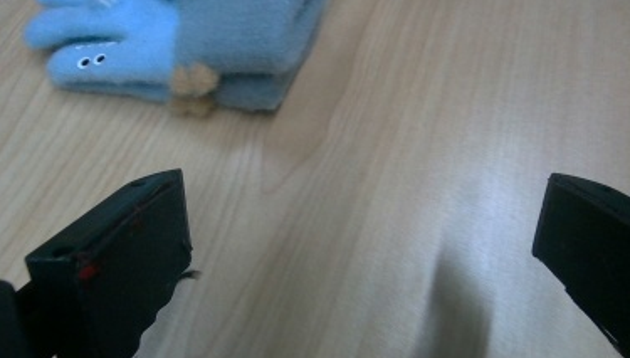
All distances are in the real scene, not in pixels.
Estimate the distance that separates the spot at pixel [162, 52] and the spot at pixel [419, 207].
0.111 meters or so.
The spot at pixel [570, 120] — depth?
0.143 meters from the camera.
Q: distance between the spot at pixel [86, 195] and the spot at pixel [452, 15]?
About 0.175 meters apart.
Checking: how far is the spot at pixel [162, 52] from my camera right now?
Depth: 0.136 meters.
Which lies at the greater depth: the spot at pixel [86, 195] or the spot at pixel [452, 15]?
The spot at pixel [452, 15] is further away.
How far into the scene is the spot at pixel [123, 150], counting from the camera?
Around 0.147 meters.
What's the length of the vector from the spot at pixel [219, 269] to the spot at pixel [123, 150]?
I'd say 0.064 meters.
